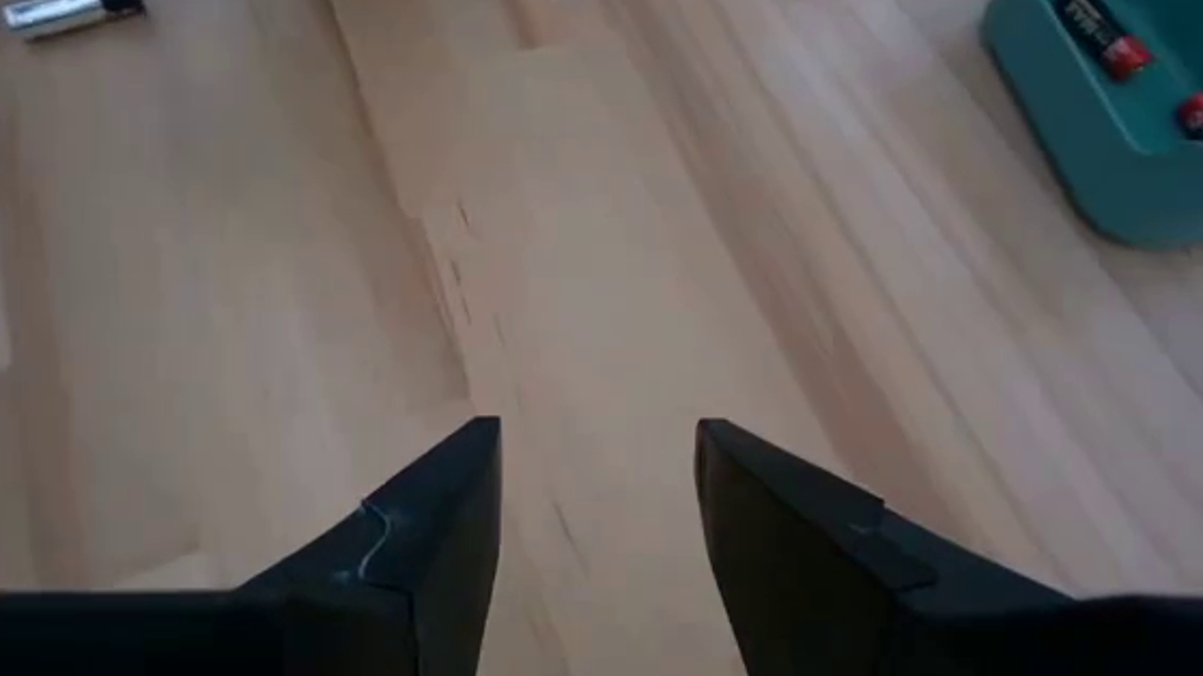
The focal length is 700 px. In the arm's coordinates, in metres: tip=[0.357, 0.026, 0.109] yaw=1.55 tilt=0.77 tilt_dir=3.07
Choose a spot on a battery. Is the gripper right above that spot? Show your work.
Battery: pixel (104, 1)
Where the gripper would land: (545, 538)
Offset right in the image ≈ -0.178 m
Offset up in the image ≈ 0.205 m
Image right, in the arm's axes = (cos(yaw), sin(yaw)) = (cos(1.55), sin(1.55)) = (0.021, 1.000)
Image up, in the arm's axes = (-sin(yaw), cos(yaw)) = (-1.000, 0.021)
Move = offset right * image right + offset up * image up = -0.178 * (0.021, 1.000) + 0.205 * (-1.000, 0.021) = (-0.209, -0.174) m
New position = tip + move = (0.357, 0.026) + (-0.209, -0.174) = (0.148, -0.148) m
Distance to move = sqrt((-0.209)^2 + (-0.174)^2) = 0.272 m
Lined up (within 0.02 m)? 0.272 >= 0.02, so no
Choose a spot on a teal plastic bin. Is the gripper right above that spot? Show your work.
Teal plastic bin: pixel (1133, 169)
Where the gripper would land: (545, 538)
Offset right in the image ≈ 0.217 m
Offset up in the image ≈ 0.130 m
Image right, in the arm's axes = (cos(yaw), sin(yaw)) = (cos(1.55), sin(1.55)) = (0.021, 1.000)
Image up, in the arm's axes = (-sin(yaw), cos(yaw)) = (-1.000, 0.021)
Move = offset right * image right + offset up * image up = 0.217 * (0.021, 1.000) + 0.130 * (-1.000, 0.021) = (-0.125, 0.220) m
New position = tip + move = (0.357, 0.026) + (-0.125, 0.220) = (0.232, 0.246) m
Distance to move = sqrt((-0.125)^2 + 0.220^2) = 0.253 m
Lined up (within 0.02 m)? 0.253 >= 0.02, so no
